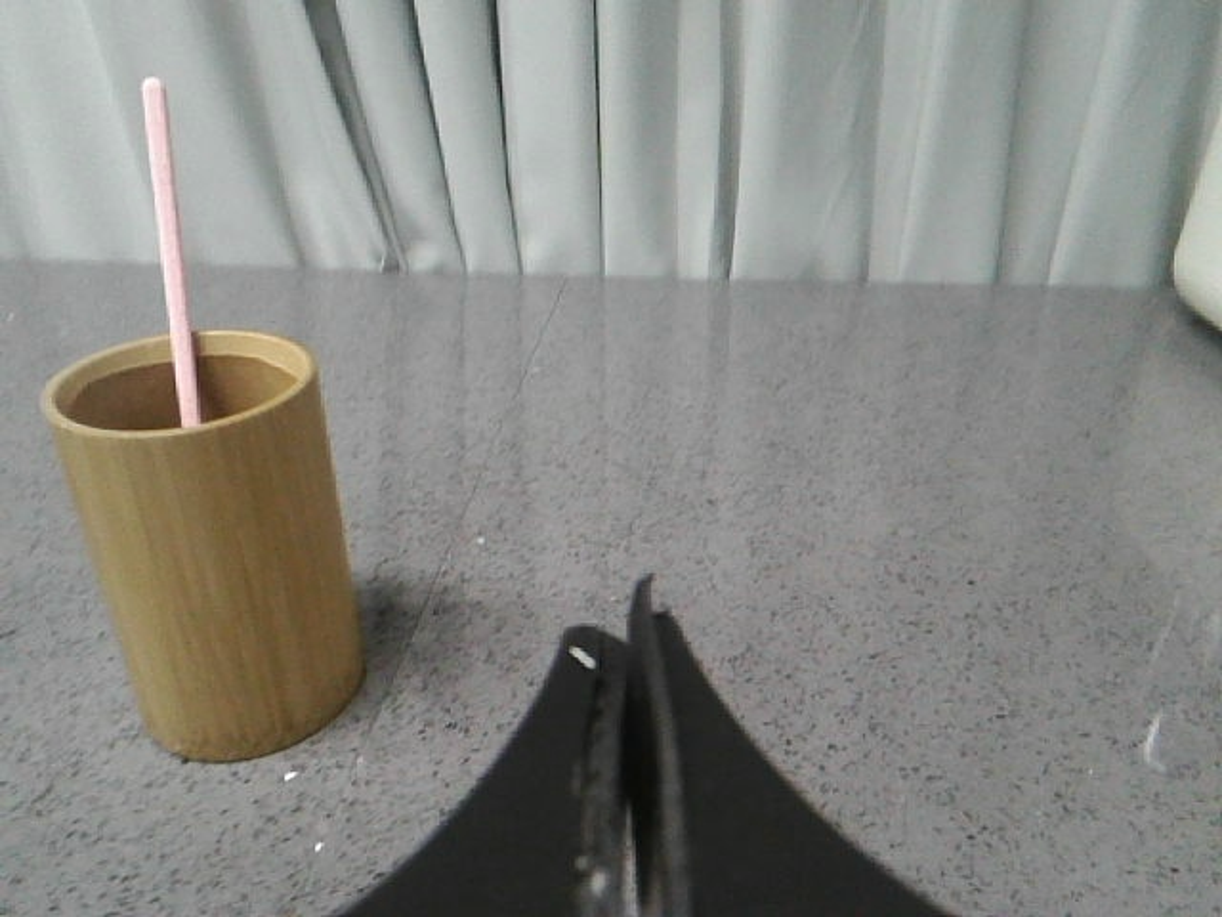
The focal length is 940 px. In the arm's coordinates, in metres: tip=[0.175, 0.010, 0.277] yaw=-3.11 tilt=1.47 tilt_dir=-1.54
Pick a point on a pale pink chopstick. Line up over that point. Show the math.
Pale pink chopstick: at (168, 251)
Going straight down, the gripper lands: below the picture
Error right in the picture ≈ -0.156 m
Error up in the picture ≈ 0.233 m
Picture right, in the arm's axes = (cos(yaw), sin(yaw)) = (cos(-3.11), sin(-3.11)) = (-1.000, -0.032)
Picture up, in the arm's axes = (-sin(yaw), cos(yaw)) = (0.032, -1.000)
Move = error right × picture right + error up × picture up = -0.156 × (-1.000, -0.032) + 0.233 × (0.032, -1.000) = (0.163, -0.228) m
Goal = tip + move = (0.175, 0.010) + (0.163, -0.228) = (0.338, -0.218) m
Length of the move = √(0.163² + (-0.228)²) = 0.280 m
Lined up already (within 0.02 m)? 0.280 ≥ 0.02, so no
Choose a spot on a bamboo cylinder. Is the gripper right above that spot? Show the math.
Bamboo cylinder: at (212, 541)
Going straight down, the gripper lands: below the picture
Error right in the picture ≈ -0.126 m
Error up in the picture ≈ 0.154 m
Picture right, in the arm's axes = (cos(yaw), sin(yaw)) = (cos(-3.11), sin(-3.11)) = (-1.000, -0.032)
Picture up, in the arm's axes = (-sin(yaw), cos(yaw)) = (0.032, -1.000)
Move = error right × picture right + error up × picture up = -0.126 × (-1.000, -0.032) + 0.154 × (0.032, -1.000) = (0.131, -0.150) m
Goal = tip + move = (0.175, 0.010) + (0.131, -0.150) = (0.306, -0.140) m
Length of the move = √(0.131² + (-0.150)²) = 0.199 m
Lined up (within 0.02 m)? 0.199 ≥ 0.02, so no
